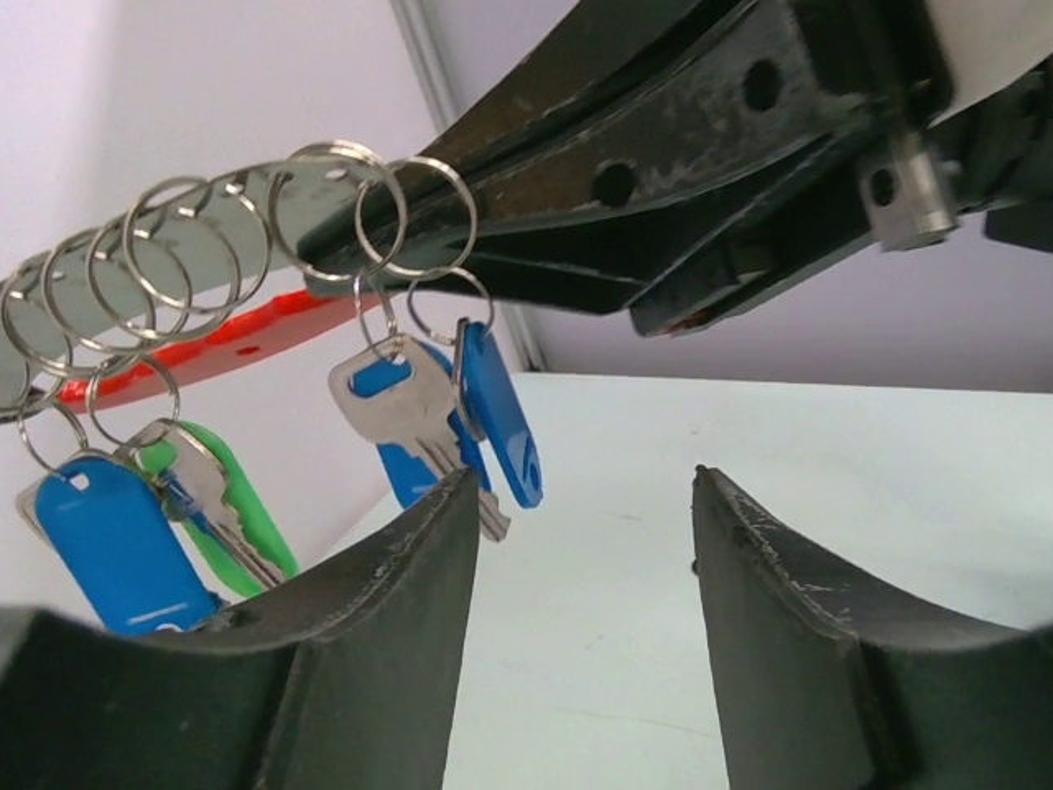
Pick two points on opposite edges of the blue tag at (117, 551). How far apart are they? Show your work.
Actual size ≈ 2.3 cm
Edge pixels: (75, 579), (167, 520)
Size in pixels = √((167 − 75)² + (579 − 520)²) = 109 px
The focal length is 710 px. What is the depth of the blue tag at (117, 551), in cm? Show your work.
Depth = focal length × actual size / size in pixels = 710 × 2.3 / 109 = 15.0 cm
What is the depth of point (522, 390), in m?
0.94
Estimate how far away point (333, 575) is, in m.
0.09
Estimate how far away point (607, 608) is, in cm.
58.2
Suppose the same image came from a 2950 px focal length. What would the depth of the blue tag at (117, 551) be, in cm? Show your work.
Depth = focal length × actual size / size in pixels = 2950 × 2.3 / 109 = 62.2 cm
